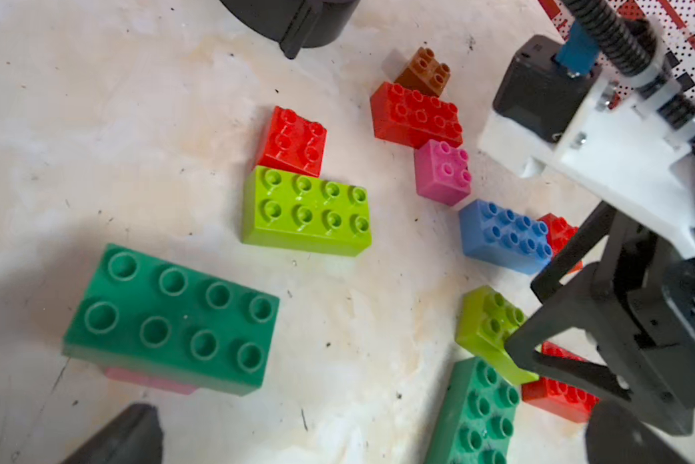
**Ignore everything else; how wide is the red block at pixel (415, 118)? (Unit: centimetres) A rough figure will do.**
3 cm

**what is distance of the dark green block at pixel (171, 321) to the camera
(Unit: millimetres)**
Somewhere near 151 mm.

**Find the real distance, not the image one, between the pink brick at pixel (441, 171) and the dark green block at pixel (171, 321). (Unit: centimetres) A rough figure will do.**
My estimate is 18 cm.

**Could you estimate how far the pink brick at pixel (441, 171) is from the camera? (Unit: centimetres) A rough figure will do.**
Its depth is about 29 cm.

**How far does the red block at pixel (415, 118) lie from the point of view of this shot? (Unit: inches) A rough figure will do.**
Looks like 12 in.

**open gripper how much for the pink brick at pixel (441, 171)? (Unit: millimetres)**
35 mm

